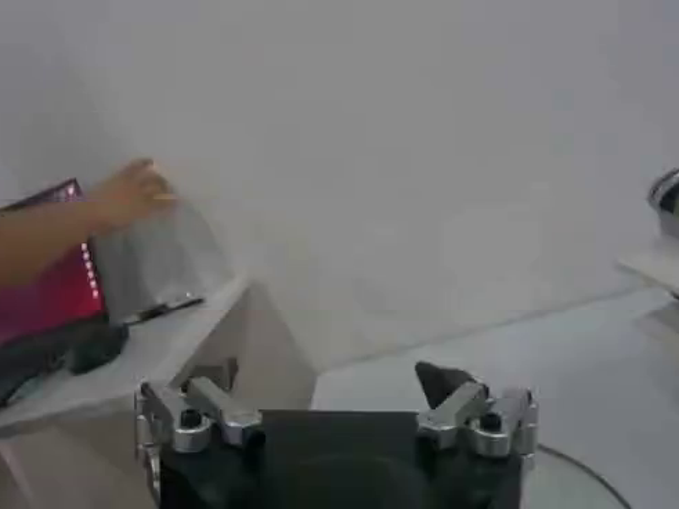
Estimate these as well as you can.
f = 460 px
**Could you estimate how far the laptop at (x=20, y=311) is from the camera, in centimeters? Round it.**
roughly 78 cm

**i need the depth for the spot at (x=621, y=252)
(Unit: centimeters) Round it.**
roughly 70 cm

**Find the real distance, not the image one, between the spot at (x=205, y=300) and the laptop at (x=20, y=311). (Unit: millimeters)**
roughly 387 mm

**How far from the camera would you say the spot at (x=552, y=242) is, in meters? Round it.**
roughly 0.71 m

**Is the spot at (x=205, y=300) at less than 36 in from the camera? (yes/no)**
yes

